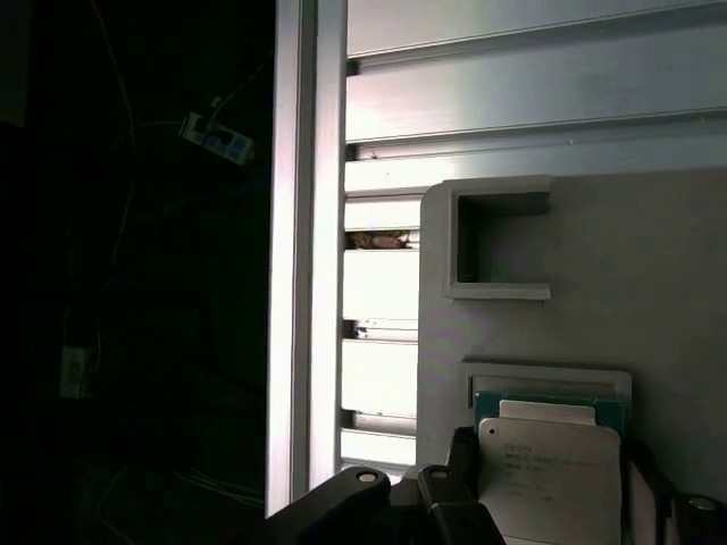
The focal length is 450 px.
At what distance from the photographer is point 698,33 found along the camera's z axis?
123mm

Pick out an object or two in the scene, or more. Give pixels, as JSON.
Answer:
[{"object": "cpu", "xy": [551, 470]}, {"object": "tray", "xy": [636, 261]}]

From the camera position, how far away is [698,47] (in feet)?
0.406

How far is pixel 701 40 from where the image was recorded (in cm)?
12.3

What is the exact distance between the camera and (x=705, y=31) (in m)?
0.123
